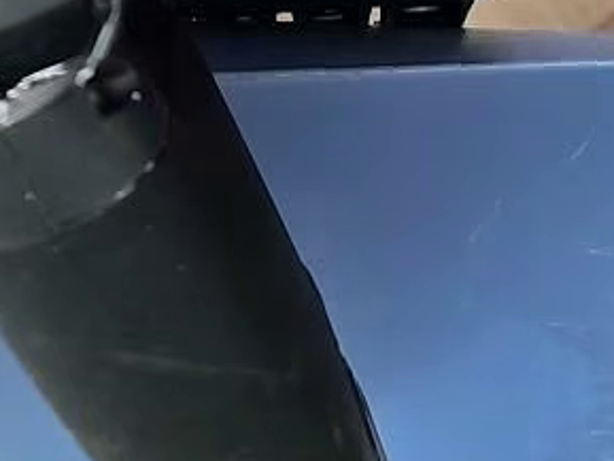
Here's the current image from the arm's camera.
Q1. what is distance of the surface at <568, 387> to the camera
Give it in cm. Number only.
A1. 14.3

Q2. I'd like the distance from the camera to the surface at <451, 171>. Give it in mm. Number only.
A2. 110

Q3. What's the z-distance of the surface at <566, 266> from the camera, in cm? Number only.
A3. 13.1

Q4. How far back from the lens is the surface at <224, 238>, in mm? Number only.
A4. 61

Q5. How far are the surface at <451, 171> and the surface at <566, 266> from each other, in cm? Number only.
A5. 3.7

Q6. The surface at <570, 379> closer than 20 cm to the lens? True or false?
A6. true

